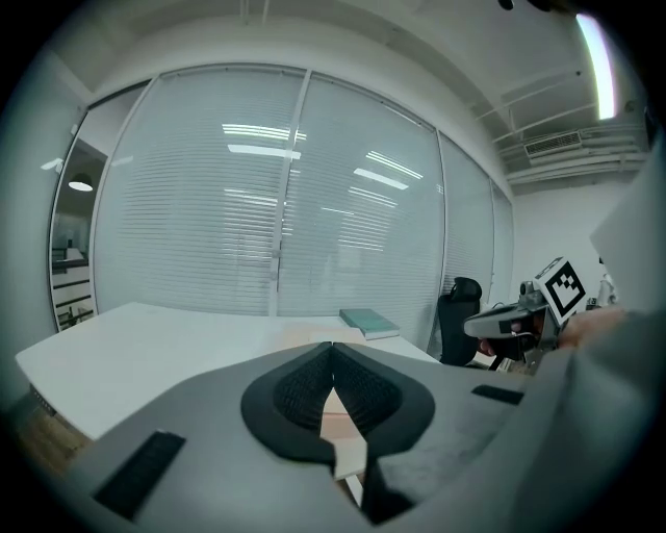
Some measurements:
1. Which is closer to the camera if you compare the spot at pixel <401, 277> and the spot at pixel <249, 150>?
The spot at pixel <249, 150>.
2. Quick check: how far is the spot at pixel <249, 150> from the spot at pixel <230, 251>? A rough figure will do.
48 cm.
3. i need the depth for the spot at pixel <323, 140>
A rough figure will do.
68 cm.
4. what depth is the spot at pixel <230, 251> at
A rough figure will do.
59 cm.
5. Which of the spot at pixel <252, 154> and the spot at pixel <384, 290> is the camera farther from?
The spot at pixel <384, 290>.
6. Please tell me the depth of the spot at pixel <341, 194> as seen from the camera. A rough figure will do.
73 cm.
